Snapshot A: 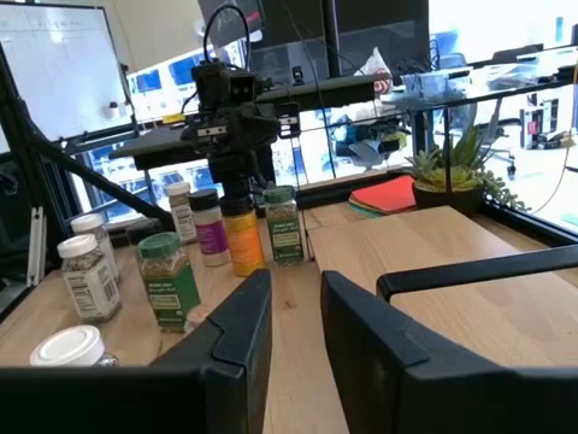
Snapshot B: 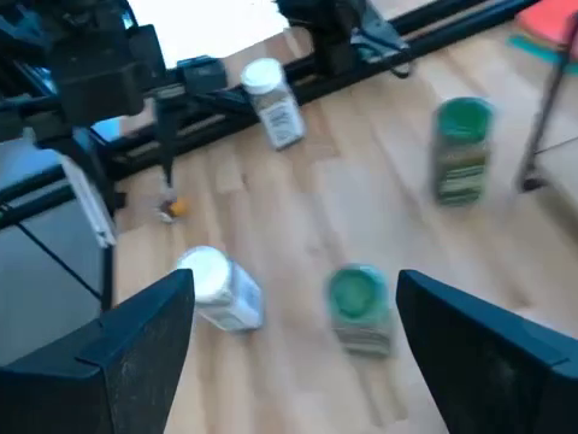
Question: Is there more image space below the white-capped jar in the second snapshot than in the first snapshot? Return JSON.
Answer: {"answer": "yes"}

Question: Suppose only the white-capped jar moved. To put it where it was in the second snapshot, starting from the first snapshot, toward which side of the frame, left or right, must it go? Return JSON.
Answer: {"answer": "right"}

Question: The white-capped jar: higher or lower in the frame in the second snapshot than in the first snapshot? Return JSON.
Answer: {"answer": "higher"}

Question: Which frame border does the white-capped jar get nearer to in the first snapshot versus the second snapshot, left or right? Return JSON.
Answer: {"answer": "left"}

